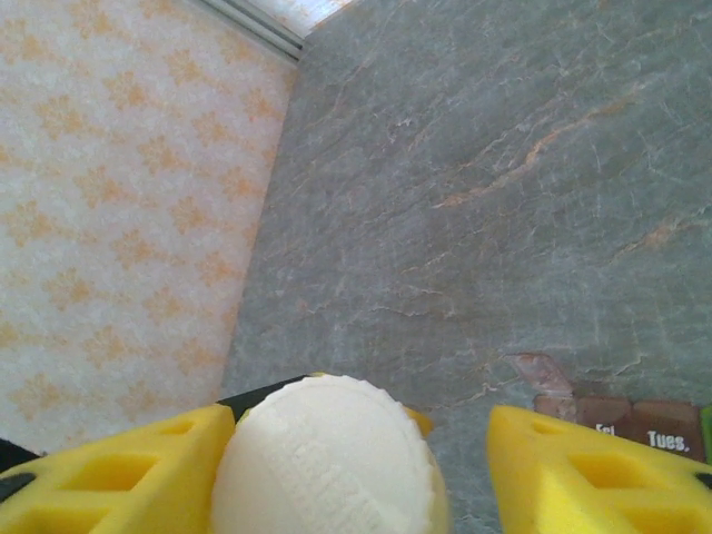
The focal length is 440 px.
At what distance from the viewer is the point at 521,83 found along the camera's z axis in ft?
1.186

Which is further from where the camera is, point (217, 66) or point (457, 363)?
point (217, 66)

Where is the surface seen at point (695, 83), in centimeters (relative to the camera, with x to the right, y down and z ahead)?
(20.4, -10.9, 26.2)

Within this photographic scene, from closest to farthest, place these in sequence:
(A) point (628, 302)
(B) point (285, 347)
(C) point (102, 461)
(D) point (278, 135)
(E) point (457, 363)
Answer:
(C) point (102, 461) < (A) point (628, 302) < (E) point (457, 363) < (B) point (285, 347) < (D) point (278, 135)

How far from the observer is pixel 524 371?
0.846 ft

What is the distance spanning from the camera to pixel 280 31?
720mm

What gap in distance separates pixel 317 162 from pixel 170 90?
0.262 metres

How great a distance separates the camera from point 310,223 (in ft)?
1.850

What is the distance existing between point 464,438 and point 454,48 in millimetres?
365

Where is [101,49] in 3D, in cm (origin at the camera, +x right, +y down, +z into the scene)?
(-35.3, -29.2, 58.7)

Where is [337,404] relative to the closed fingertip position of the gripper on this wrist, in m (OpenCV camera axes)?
(-0.005, -0.008, -0.010)

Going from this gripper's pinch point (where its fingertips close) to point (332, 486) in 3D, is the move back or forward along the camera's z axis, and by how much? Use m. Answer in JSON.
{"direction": "back", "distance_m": 0.019}

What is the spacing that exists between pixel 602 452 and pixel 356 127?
50.8cm

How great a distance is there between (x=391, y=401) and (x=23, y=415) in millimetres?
661

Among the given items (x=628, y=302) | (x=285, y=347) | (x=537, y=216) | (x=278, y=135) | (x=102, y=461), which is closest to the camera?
(x=102, y=461)

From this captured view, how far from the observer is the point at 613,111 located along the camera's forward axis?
0.297 meters

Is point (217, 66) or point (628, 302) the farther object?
point (217, 66)

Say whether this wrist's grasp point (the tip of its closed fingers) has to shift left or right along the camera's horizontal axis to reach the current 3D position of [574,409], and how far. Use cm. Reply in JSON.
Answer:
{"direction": "right", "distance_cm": 12.4}

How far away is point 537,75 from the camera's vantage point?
0.351 metres

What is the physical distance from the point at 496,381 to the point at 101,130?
0.595m

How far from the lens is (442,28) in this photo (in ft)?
1.494

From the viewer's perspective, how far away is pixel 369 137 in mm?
508

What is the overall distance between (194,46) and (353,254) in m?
0.446

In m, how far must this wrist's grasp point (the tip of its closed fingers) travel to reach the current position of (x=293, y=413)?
0.018

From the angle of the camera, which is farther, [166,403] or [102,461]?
[166,403]

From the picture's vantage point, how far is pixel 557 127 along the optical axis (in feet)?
1.071

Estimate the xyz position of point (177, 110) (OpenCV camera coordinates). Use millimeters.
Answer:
(-276, -231, 653)
